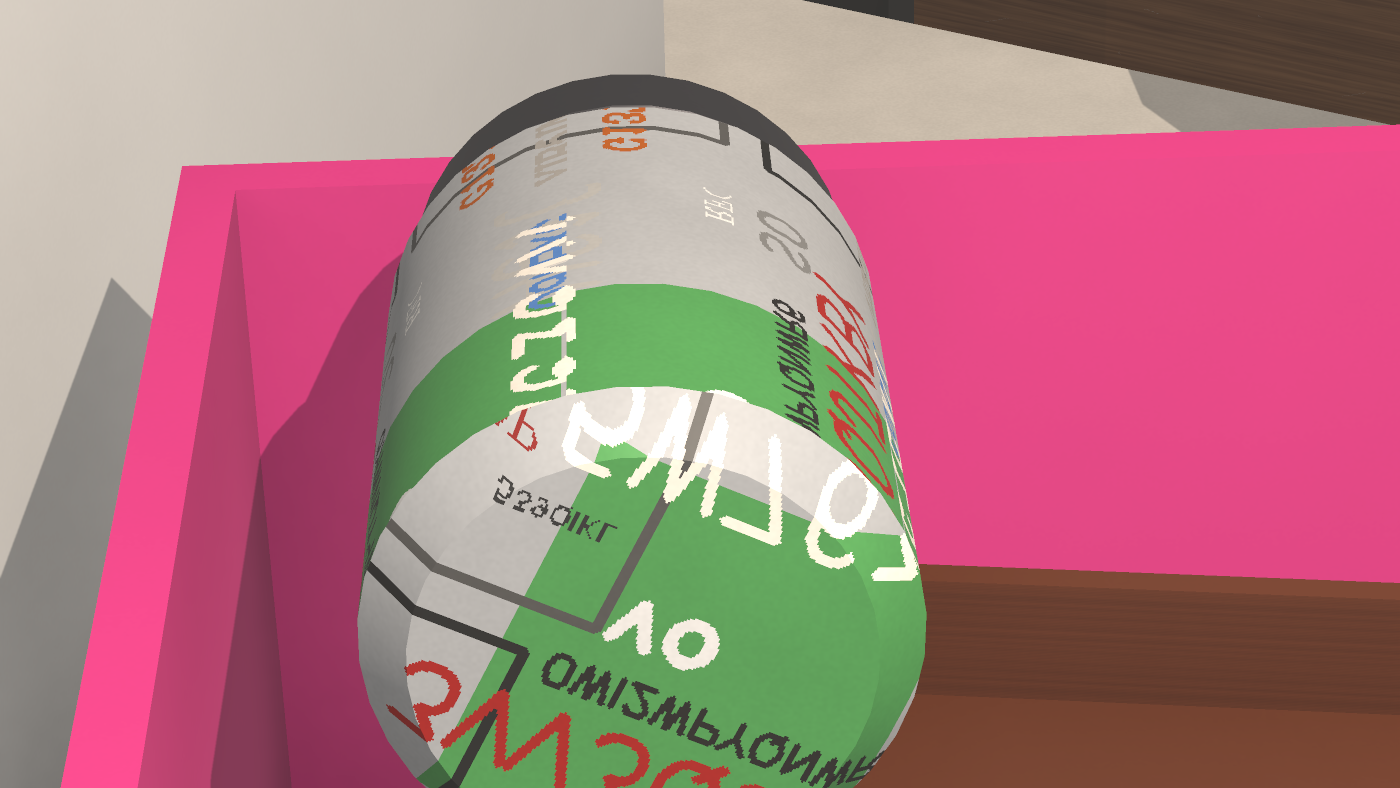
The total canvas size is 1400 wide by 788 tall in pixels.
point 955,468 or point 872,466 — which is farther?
point 955,468

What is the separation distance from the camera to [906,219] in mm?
534

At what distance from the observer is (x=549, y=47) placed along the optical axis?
73.7 cm

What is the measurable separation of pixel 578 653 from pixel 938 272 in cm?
14.4

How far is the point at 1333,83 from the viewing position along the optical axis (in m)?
2.62

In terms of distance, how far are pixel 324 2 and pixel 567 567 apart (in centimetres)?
24.5

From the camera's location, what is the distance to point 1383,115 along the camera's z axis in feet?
8.43

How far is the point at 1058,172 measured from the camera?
1.742ft

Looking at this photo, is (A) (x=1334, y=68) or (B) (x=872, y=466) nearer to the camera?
(B) (x=872, y=466)

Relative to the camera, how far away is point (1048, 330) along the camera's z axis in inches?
21.44

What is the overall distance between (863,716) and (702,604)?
25 mm

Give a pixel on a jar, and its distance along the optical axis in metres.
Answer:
[636, 463], 0.402 metres

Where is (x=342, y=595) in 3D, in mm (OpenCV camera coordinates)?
(-57, 32, 564)

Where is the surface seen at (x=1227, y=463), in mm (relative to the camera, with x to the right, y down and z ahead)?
(84, 11, 558)

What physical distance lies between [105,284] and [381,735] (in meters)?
0.09

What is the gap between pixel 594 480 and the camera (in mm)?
403

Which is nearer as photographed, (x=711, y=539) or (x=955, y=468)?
(x=711, y=539)

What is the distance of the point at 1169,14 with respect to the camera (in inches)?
107.57
